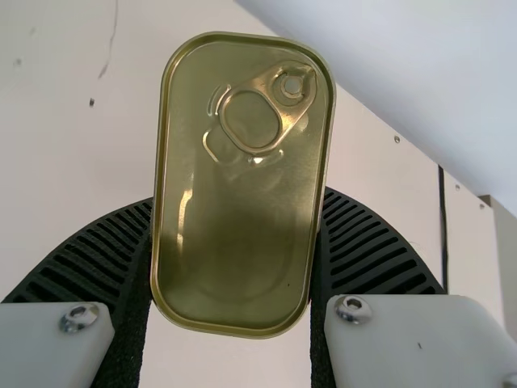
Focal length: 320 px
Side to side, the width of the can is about 52 millimeters.
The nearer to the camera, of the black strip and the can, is the can.
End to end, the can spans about 94 millimeters.
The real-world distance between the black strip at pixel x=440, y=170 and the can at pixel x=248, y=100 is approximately 735 millimeters.
